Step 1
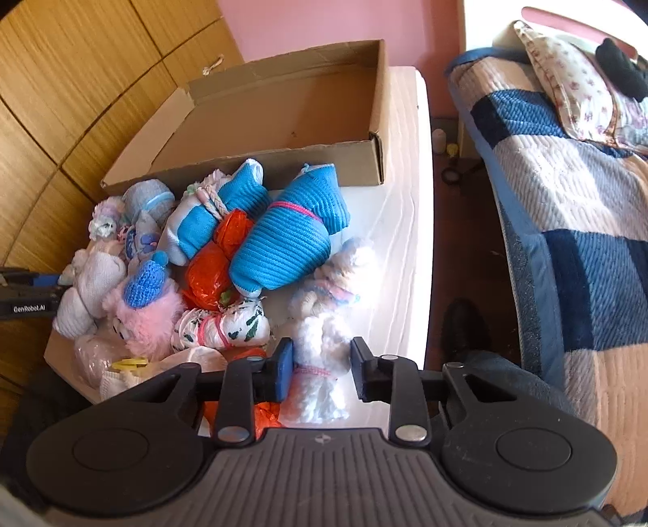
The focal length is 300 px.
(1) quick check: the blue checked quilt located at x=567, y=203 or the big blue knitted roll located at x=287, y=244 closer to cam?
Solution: the big blue knitted roll
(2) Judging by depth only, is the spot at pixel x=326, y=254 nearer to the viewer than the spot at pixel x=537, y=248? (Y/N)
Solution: Y
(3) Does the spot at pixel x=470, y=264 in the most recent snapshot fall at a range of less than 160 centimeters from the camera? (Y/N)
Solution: Y
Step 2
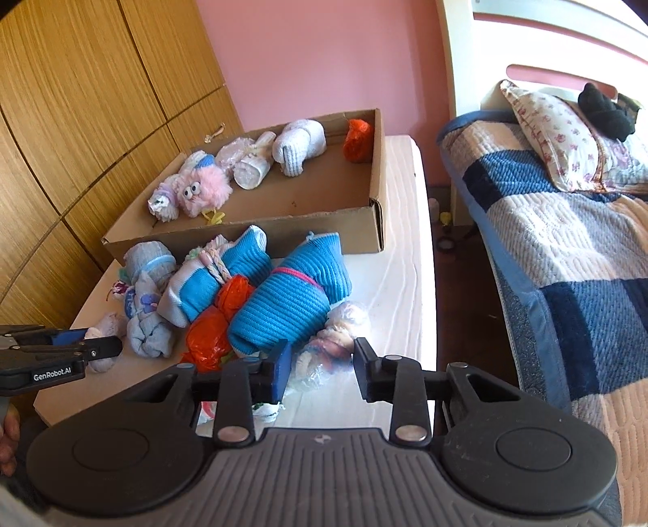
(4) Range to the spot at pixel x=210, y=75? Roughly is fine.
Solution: roughly 69 centimeters
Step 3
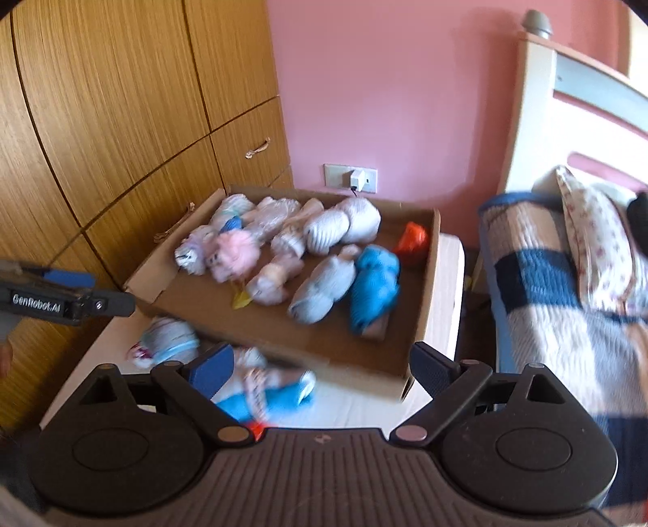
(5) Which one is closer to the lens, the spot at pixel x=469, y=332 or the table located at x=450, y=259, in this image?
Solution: the table located at x=450, y=259
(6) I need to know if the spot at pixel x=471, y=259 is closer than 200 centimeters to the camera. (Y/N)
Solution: Y
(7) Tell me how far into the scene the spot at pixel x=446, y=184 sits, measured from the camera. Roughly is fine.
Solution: roughly 82 centimeters
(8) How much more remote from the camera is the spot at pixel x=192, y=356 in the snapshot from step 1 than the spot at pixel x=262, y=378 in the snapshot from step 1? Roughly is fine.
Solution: roughly 7 centimeters
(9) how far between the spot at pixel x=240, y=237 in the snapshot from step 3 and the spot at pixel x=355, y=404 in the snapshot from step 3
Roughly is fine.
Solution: roughly 22 centimeters
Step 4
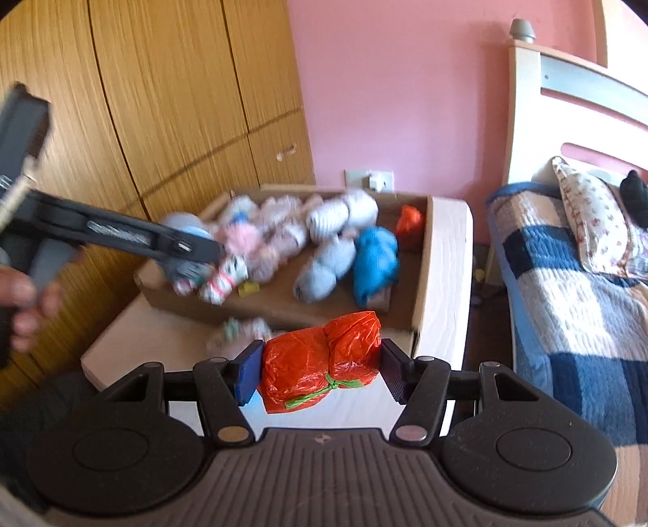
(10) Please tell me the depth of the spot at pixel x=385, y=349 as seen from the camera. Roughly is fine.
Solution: roughly 13 centimeters
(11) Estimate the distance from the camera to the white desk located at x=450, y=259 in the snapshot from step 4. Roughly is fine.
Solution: roughly 34 centimeters
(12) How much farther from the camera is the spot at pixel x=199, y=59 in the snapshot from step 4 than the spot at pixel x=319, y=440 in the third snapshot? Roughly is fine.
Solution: 40 centimeters
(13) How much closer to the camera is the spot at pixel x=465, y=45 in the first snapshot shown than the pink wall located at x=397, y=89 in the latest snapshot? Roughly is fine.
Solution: 23 centimeters
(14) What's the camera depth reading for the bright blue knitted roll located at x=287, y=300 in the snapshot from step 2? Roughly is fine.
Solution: roughly 17 centimeters
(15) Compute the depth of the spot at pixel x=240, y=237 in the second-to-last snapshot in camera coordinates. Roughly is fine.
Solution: roughly 34 centimeters
